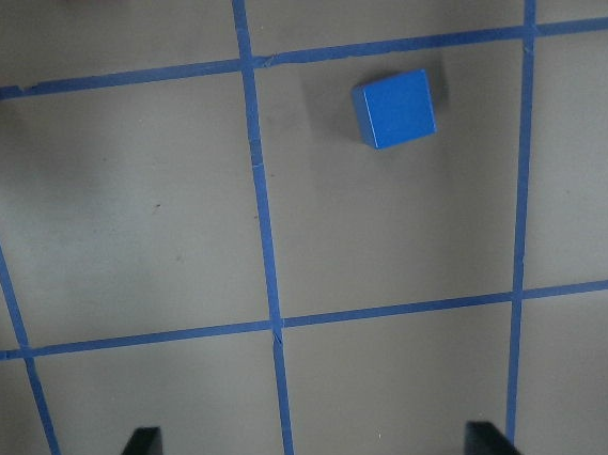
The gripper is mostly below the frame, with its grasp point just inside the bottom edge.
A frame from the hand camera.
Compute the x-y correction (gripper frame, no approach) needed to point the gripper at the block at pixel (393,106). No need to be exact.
8 centimeters to the right and 15 centimeters up
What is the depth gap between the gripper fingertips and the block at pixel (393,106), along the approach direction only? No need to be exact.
24 centimeters
